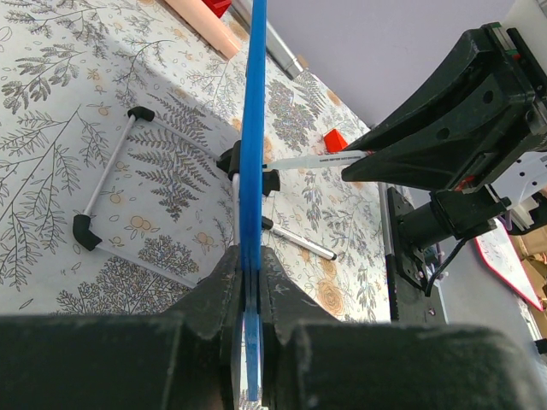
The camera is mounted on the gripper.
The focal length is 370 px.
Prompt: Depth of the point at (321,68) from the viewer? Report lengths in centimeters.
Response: 76.3

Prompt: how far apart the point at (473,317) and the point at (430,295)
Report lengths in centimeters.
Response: 15.5

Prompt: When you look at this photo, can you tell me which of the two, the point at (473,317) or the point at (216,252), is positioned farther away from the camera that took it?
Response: point at (473,317)

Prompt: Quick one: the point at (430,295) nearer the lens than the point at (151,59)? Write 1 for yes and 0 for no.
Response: 0

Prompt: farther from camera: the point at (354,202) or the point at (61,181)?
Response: point at (354,202)

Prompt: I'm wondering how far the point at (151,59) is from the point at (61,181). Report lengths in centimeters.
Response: 20.5

